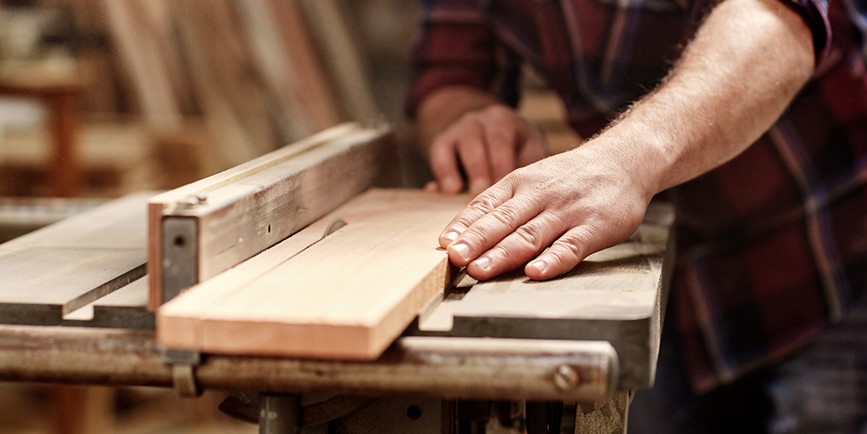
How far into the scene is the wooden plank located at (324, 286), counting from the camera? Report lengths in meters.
0.932 m
